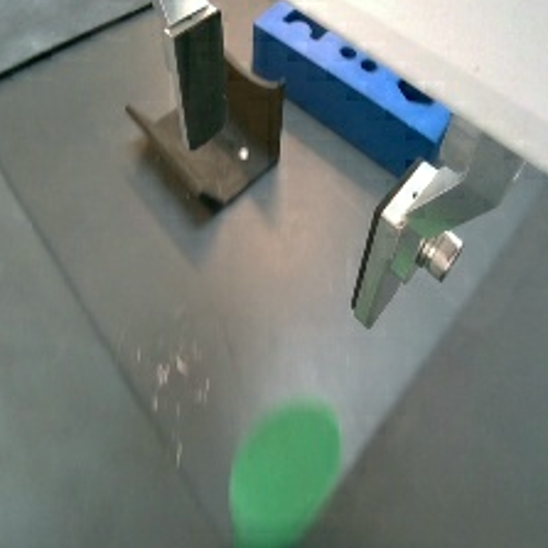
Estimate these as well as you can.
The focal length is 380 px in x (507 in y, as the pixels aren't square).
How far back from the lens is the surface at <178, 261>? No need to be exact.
35 centimeters.
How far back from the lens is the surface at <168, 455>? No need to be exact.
26 centimeters.
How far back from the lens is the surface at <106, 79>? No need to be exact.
46 centimeters.
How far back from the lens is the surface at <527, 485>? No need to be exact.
20 centimeters.
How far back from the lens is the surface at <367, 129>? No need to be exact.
41 centimeters.
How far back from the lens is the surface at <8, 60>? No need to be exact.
44 centimeters.
